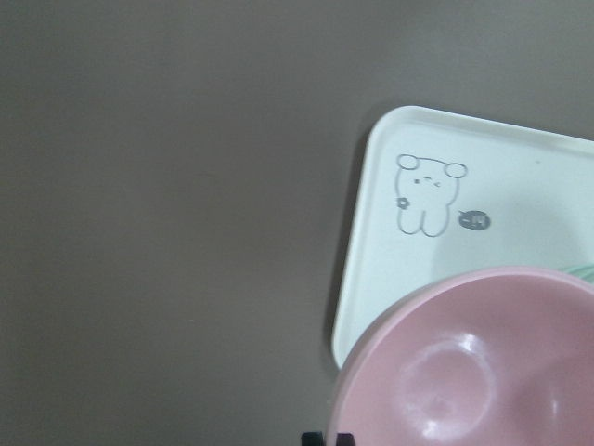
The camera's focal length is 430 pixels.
depth to point <37, 43> (m): 0.31
point <281, 287> distance from lens (m): 0.34
estimated depth of point <431, 131> (m): 0.35
point <483, 410> camera distance (m): 0.21
sensor-to-point <2, 138> distance (m): 0.31
dist point <483, 410> to point <37, 43> (m): 0.36
true distance point <2, 138> to point <431, 131> (m): 0.32
point <238, 175> camera depth (m): 0.33
